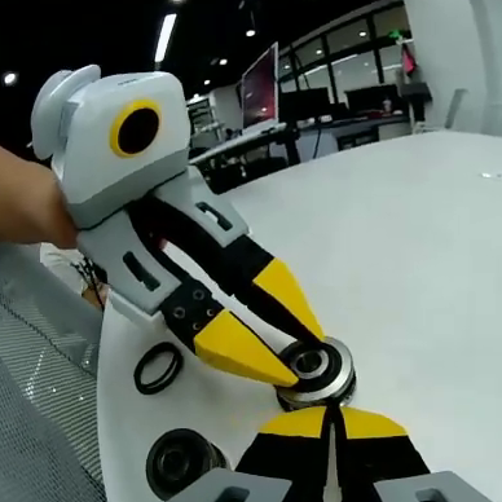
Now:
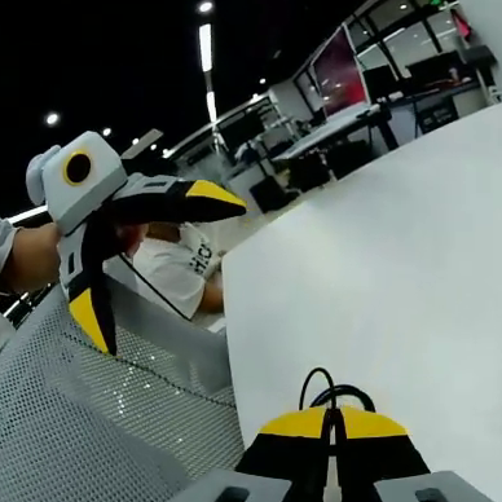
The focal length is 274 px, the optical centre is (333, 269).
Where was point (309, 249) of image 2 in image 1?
hidden
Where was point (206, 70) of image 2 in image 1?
[157, 61]
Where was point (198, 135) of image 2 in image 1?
hidden
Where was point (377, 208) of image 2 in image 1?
[248, 214]
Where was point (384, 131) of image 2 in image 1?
[290, 149]
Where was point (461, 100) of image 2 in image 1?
[386, 130]
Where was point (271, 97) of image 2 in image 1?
[210, 100]
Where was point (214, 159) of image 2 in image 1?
hidden
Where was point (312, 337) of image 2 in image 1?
hidden
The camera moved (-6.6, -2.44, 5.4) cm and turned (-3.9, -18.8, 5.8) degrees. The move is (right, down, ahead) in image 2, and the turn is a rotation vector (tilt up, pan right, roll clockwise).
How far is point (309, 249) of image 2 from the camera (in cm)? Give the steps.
In image 1: hidden, so can't triangulate
Depth by eye ≈ 36.2 cm
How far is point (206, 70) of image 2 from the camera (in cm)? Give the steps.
In image 1: (157, 61)
Lens distortion: too large to triangulate
Depth by eye ≈ 273.3 cm
